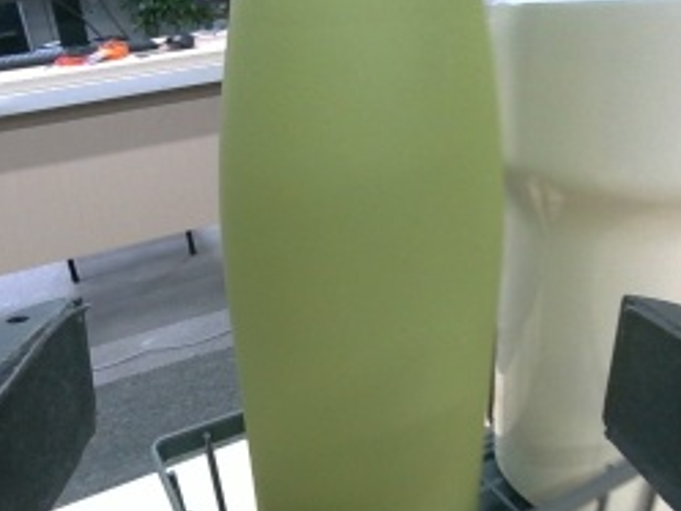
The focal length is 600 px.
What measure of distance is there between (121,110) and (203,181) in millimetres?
254

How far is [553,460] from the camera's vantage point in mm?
220

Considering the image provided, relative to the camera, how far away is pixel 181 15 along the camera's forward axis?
2.77 m

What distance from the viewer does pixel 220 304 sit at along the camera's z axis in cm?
175.5

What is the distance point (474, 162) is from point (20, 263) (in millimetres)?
1416

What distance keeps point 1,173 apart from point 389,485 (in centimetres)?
131.6

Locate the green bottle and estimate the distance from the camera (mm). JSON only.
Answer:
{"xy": [359, 263], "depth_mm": 120}

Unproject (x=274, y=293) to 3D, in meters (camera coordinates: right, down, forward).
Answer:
(-0.014, 0.008, 0.127)

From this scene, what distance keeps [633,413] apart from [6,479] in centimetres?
8.9

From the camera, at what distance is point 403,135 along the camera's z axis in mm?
112

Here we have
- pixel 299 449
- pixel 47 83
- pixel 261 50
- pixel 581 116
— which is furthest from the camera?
pixel 47 83

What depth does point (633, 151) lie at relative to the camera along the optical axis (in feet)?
0.53

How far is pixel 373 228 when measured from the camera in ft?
0.38

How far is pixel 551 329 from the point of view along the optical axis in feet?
0.66

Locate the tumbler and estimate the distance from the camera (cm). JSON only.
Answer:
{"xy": [665, 211], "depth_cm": 16.6}

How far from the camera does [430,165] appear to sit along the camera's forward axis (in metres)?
0.12

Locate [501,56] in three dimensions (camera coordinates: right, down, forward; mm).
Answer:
(45, -57, 174)

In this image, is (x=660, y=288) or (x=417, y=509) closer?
(x=417, y=509)

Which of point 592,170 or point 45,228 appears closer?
point 592,170
